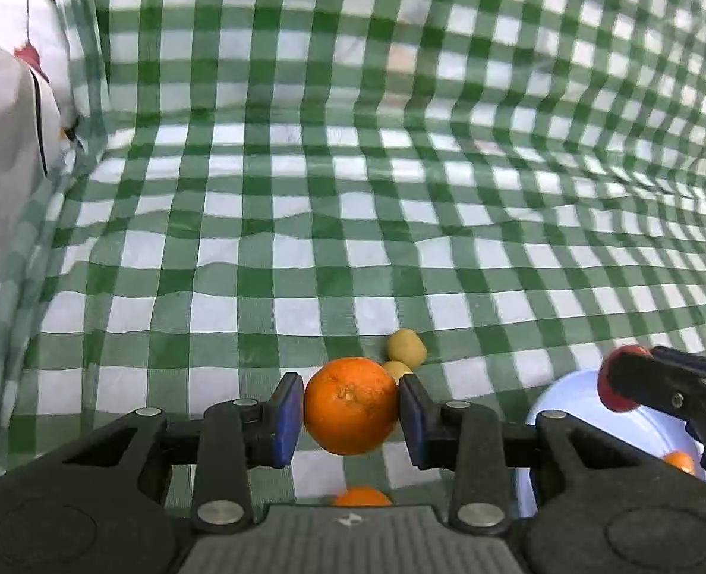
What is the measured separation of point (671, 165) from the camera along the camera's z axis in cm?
58.8

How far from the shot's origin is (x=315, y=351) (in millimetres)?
306

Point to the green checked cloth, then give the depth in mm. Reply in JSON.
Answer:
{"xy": [366, 249], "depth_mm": 370}

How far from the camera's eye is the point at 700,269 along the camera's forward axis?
0.474 metres

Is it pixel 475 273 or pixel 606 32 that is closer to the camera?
pixel 475 273

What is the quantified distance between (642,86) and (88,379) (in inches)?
28.91

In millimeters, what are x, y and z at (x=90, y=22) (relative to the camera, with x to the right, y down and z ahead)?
(-246, -245, 304)

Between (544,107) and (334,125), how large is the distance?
281 mm

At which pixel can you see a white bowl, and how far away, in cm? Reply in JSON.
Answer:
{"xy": [568, 398], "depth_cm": 30.0}

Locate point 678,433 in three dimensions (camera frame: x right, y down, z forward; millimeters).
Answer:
(279, 128, 289)

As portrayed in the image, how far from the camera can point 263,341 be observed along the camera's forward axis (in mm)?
300

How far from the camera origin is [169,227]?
0.336 m

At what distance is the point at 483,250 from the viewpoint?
399mm

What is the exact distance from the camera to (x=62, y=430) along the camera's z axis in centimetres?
22.1

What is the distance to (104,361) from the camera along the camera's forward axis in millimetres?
255

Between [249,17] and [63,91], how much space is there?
0.199 metres

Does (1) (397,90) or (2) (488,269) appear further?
(1) (397,90)

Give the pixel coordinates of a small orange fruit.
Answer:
[681,461]

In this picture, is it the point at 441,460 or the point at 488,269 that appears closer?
the point at 441,460

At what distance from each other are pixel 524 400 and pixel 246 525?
297mm
